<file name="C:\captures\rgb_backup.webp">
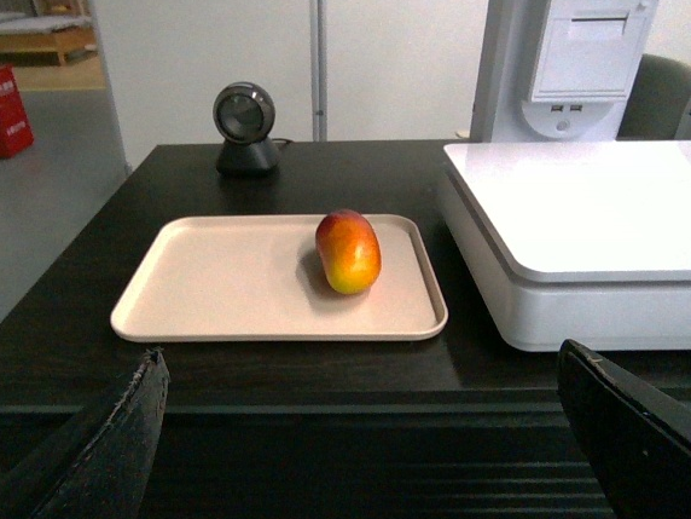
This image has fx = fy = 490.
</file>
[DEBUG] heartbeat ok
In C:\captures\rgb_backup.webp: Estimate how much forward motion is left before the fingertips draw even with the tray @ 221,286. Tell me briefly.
33.1 cm forward.

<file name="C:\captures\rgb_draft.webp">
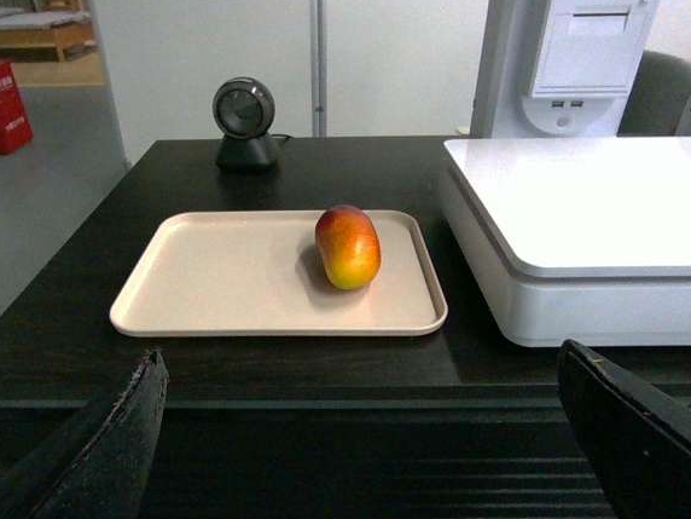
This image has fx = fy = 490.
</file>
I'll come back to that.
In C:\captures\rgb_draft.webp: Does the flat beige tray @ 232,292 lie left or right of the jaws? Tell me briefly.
Left, judging by the image.

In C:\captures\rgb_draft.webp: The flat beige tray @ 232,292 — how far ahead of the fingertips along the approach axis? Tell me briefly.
Roughly 31.3 cm.

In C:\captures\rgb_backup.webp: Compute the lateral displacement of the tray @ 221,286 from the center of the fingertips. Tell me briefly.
Best guess: 10.4 cm left.

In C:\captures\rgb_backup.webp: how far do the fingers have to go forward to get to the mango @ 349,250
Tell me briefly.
31.4 cm forward.

